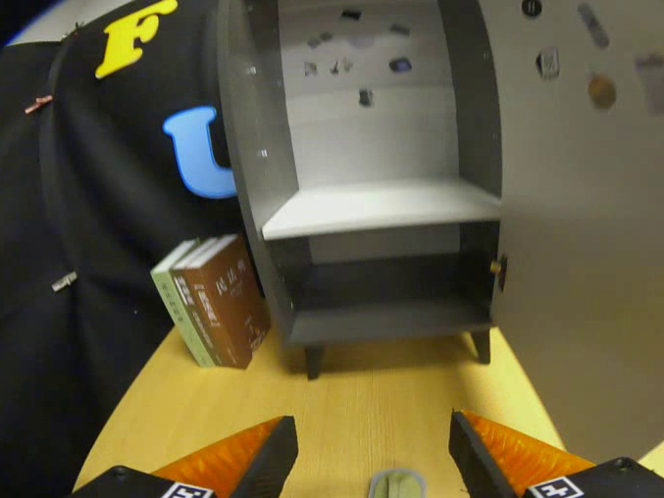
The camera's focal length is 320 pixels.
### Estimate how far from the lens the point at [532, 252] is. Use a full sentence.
Looking through the camera, the point at [532, 252] is about 33.4cm away.

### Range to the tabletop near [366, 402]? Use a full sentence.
The range from the camera to the tabletop near [366, 402] is 46.5cm.

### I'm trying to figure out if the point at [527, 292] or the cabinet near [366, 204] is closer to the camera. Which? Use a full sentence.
Depth-wise, of the point at [527, 292] and the cabinet near [366, 204], the nearer is the point at [527, 292].

